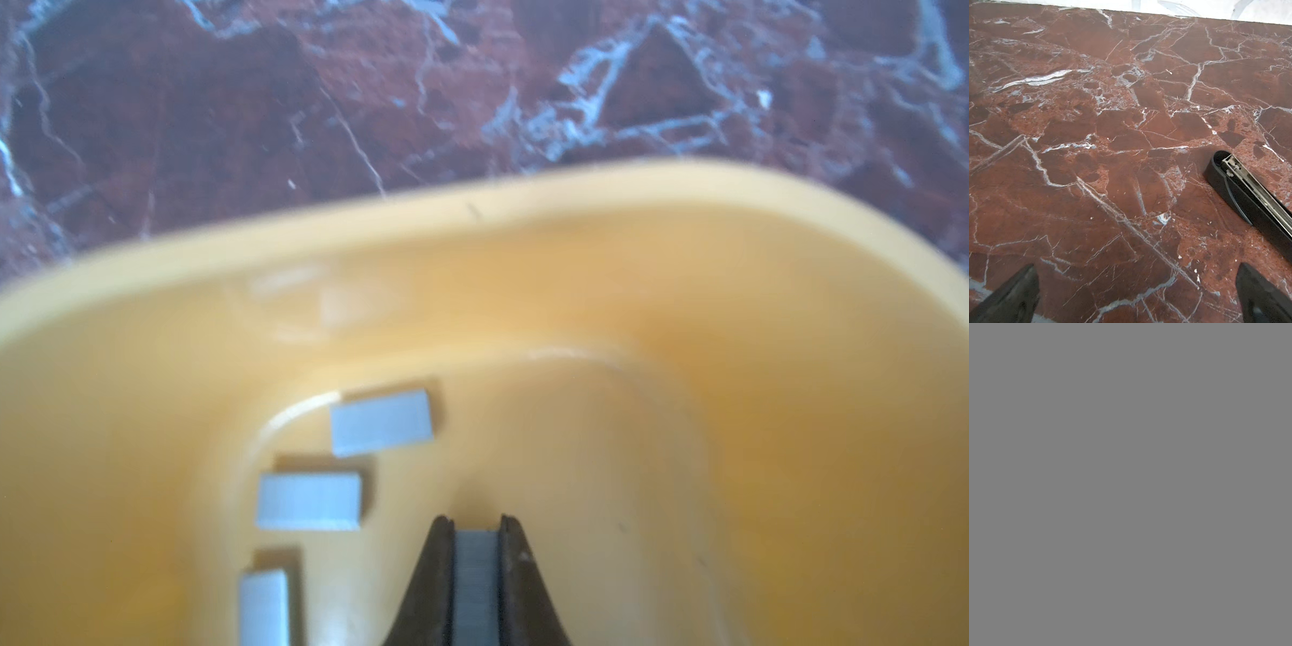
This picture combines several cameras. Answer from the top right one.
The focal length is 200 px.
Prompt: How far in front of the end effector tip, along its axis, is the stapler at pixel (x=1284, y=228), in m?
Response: ~0.060 metres.

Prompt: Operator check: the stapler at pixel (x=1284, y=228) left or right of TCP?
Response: Right.

